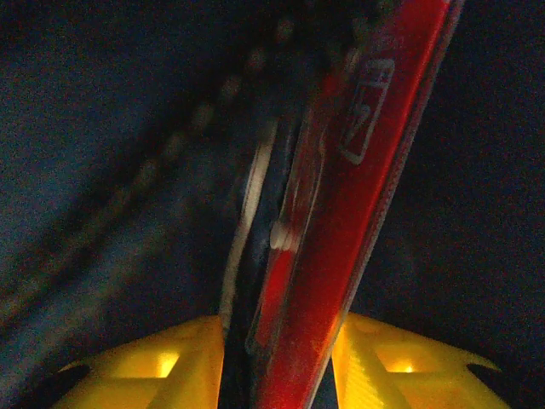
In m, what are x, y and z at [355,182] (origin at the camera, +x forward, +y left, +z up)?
(0.074, -0.018, 0.005)

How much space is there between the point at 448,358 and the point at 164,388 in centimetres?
5.4

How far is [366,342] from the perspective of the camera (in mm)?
73

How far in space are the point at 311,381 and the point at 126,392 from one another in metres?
0.045

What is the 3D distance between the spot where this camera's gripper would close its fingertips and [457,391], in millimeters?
48

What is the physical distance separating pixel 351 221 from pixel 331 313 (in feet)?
0.075

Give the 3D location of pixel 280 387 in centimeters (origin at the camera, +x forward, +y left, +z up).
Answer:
(8.8, -0.2, -4.9)

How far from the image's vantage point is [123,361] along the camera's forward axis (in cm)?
6.8

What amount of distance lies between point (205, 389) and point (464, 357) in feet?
0.182

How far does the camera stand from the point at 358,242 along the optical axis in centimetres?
7.3

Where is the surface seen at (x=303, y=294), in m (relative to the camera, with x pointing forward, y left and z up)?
(0.083, -0.007, -0.023)

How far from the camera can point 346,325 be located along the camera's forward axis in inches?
3.23

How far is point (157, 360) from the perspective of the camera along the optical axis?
7.2 centimetres

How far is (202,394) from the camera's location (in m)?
0.072

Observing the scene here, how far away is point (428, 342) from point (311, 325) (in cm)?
2.6

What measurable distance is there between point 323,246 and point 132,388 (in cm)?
4.8

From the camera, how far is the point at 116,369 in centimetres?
6.5

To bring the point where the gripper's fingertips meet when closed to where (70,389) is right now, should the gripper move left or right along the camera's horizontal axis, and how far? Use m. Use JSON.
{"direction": "left", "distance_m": 0.037}

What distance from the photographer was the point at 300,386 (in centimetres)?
8.5

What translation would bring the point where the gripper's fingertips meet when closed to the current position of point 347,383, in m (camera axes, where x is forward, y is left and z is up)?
(-0.017, -0.016, -0.006)

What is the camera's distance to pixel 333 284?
0.255 feet
